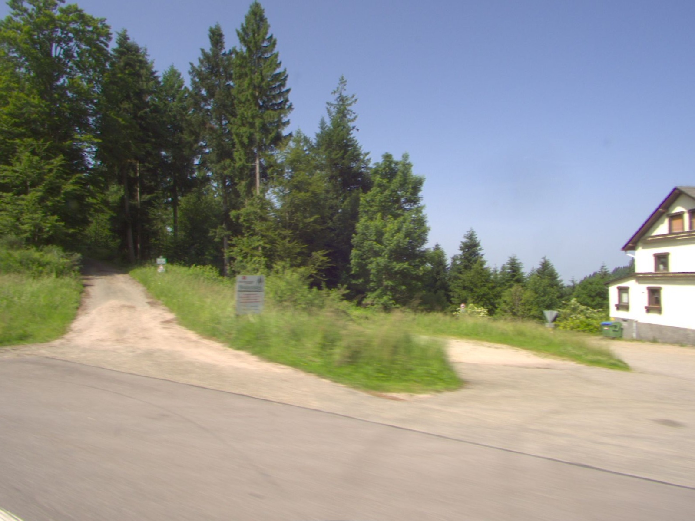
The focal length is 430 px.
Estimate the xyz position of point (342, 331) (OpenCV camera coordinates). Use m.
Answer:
(-0.11, 1.37, 8.50)

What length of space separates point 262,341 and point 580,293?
60101 mm

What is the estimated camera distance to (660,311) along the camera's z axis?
32146mm

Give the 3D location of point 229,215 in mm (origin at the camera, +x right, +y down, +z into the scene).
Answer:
(-11980, -4397, 42883)

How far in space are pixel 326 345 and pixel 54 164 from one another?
37343 millimetres

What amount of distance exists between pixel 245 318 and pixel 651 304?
3376cm

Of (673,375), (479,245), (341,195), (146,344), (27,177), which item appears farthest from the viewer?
(479,245)

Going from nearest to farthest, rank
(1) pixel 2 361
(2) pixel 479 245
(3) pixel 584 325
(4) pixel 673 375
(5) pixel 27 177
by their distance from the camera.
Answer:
(1) pixel 2 361, (4) pixel 673 375, (5) pixel 27 177, (3) pixel 584 325, (2) pixel 479 245

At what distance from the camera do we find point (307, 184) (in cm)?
3438

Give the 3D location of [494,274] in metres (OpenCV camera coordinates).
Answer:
(22.68, 2.04, 66.60)

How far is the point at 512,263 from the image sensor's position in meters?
61.9

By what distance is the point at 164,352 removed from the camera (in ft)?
30.5

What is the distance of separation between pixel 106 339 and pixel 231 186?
108 ft

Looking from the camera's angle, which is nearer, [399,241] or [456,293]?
[399,241]

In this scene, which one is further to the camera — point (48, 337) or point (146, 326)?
point (146, 326)

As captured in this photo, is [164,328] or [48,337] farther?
[164,328]

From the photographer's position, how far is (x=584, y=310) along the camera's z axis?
160 feet

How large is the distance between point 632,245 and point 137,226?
4843 centimetres

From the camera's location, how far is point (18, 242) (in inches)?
1065

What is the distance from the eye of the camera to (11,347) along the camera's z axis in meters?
9.28

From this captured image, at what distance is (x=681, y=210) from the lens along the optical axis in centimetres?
3032

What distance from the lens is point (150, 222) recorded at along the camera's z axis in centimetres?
4721

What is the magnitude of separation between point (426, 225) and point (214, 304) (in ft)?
90.0
